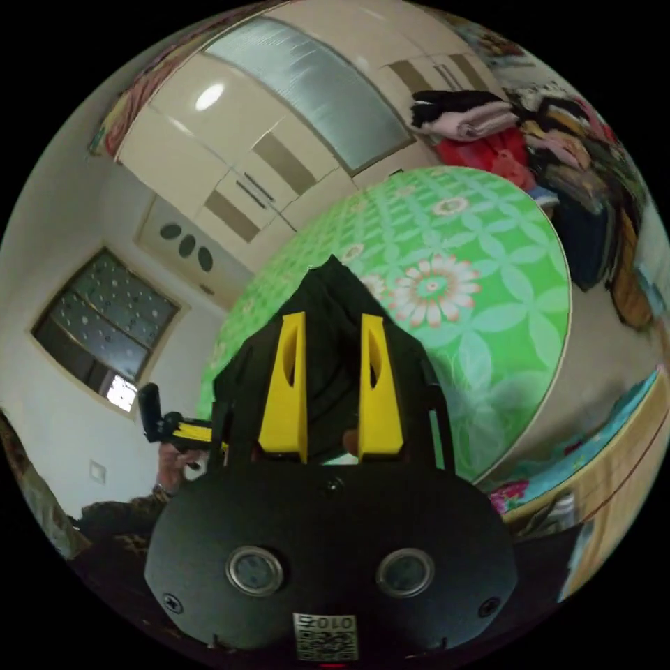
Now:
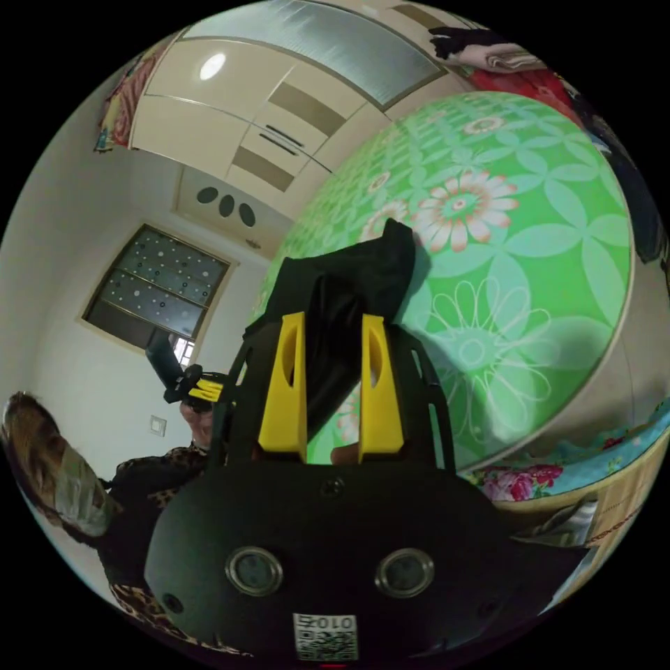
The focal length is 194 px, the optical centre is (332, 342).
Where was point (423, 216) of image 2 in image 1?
[401, 294]
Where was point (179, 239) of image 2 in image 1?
[134, 272]
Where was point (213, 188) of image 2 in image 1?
[178, 226]
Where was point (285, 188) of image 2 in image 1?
[250, 239]
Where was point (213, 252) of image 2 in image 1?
[165, 292]
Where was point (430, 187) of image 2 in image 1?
[404, 266]
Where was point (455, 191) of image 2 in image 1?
[427, 273]
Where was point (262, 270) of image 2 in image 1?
[216, 320]
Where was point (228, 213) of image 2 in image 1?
[187, 254]
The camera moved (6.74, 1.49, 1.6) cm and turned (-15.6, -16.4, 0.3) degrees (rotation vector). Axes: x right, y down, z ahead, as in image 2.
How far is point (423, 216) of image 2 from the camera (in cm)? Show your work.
Same point in image 1: (401, 294)
Lens distortion: too large to triangulate
Estimated depth ≈ 21.3 cm
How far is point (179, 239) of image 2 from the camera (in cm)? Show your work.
Same point in image 1: (134, 272)
Lens distortion: too large to triangulate
Estimated depth ≈ 214.4 cm
